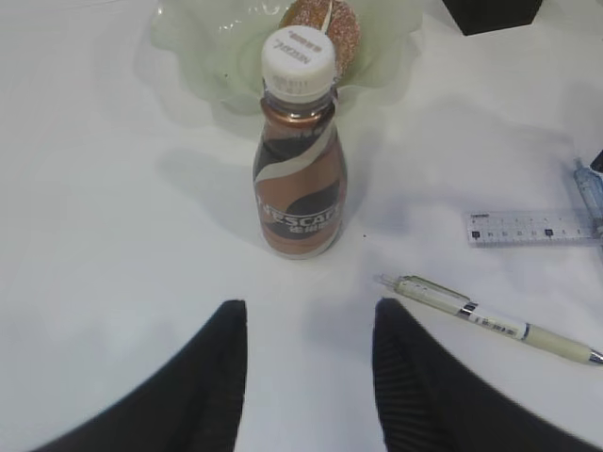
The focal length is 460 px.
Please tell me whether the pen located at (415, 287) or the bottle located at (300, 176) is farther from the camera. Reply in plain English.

Between the pen located at (415, 287) and the bottle located at (300, 176), the greater distance from the camera belongs to the pen.

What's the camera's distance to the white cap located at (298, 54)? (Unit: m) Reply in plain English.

The depth of the white cap located at (298, 54) is 0.196 metres.

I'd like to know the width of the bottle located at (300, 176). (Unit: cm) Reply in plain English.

The breadth of the bottle located at (300, 176) is about 4.1 centimetres.

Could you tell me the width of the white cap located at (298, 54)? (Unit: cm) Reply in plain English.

The width across the white cap located at (298, 54) works out to 3.1 centimetres.

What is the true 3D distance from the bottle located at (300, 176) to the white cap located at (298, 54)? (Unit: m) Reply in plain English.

A string stretched from the bottle located at (300, 176) to the white cap located at (298, 54) would measure 0.068 metres.

